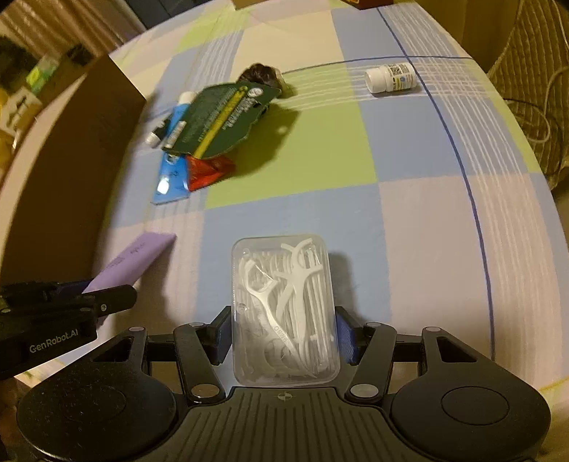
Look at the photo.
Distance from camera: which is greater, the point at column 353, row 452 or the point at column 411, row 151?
The point at column 411, row 151

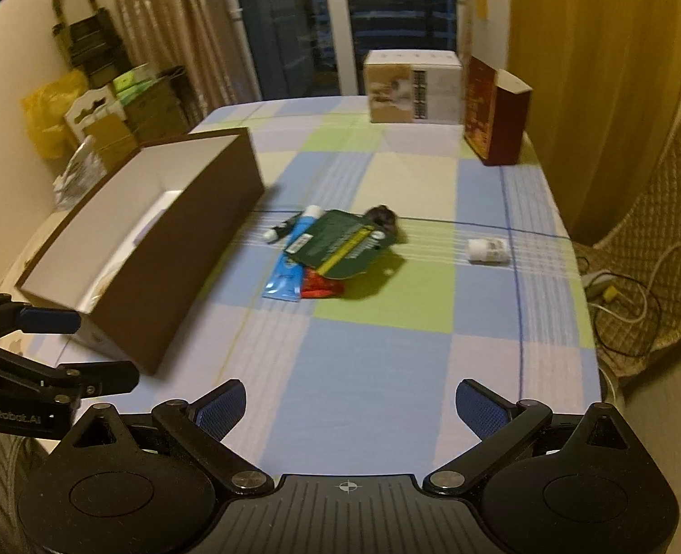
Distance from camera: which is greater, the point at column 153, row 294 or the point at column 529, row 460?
The point at column 153, row 294

